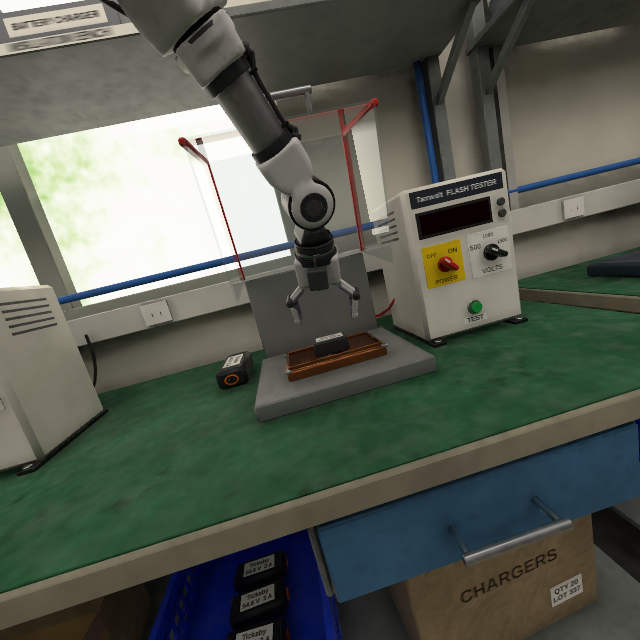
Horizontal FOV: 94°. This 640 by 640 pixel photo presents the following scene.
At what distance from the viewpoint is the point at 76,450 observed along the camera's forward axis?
56.6cm

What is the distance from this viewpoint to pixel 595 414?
0.35 m

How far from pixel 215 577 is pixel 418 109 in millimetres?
1594

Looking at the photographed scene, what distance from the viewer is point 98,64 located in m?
0.61

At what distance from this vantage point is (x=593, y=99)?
102.5 centimetres

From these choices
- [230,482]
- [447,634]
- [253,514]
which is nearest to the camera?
[253,514]

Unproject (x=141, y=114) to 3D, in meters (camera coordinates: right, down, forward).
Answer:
(-0.484, -0.557, 0.811)

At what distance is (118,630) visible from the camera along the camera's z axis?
29.40 inches

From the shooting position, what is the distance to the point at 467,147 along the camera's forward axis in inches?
39.11

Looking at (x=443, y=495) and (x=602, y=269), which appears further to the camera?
(x=602, y=269)

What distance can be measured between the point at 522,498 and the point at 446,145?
94.7 centimetres

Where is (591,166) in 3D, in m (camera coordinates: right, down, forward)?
(0.965, -0.545, 1.063)

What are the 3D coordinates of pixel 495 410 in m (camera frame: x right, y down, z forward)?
(0.222, 0.114, 0.378)

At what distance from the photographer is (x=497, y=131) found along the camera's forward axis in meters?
0.93

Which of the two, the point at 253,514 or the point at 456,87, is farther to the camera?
the point at 456,87

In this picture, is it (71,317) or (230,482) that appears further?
(71,317)

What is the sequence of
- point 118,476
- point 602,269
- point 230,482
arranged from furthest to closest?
point 602,269, point 118,476, point 230,482

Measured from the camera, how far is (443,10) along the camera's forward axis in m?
0.70

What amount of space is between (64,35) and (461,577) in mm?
1256

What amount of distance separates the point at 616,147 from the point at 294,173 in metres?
1.35

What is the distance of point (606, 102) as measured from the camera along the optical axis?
3.388 ft

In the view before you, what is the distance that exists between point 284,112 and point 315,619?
138.6cm

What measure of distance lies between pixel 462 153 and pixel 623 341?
78.9cm
